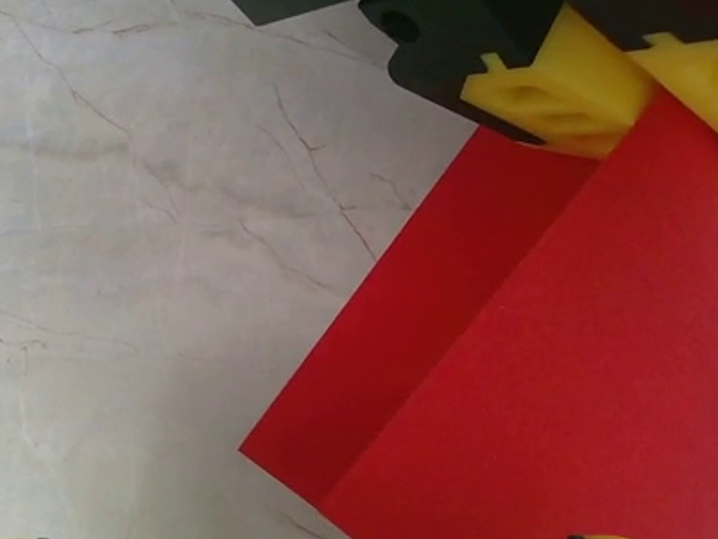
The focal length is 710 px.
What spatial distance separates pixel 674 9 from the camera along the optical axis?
7.2cm

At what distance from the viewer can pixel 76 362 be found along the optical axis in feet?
0.45

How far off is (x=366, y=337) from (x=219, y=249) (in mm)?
36

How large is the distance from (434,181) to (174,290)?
61 millimetres

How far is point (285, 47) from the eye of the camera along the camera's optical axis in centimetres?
15.7

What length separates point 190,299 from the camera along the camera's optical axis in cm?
14.4

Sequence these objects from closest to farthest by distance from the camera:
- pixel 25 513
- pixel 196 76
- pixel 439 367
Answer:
1. pixel 439 367
2. pixel 25 513
3. pixel 196 76

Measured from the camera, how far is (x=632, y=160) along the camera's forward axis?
114 mm

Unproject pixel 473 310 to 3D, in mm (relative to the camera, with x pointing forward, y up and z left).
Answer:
(148, -9, -24)

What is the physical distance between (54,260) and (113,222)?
0.01m

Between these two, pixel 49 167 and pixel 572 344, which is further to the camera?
pixel 49 167

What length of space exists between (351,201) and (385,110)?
0.02 metres

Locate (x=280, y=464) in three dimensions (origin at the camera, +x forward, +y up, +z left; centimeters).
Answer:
(14.1, -4.0, 1.6)

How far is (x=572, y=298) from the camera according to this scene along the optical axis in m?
0.11

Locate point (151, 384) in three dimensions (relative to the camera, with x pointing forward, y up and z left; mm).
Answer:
(140, -23, 43)

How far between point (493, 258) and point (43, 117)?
0.10m

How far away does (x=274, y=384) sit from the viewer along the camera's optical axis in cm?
14.4

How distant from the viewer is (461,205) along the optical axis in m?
0.15

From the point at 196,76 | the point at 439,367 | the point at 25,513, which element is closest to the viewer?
the point at 439,367

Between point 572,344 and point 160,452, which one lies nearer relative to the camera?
point 572,344

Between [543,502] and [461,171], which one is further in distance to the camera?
[461,171]

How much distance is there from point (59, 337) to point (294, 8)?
0.08m

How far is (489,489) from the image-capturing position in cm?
11.0
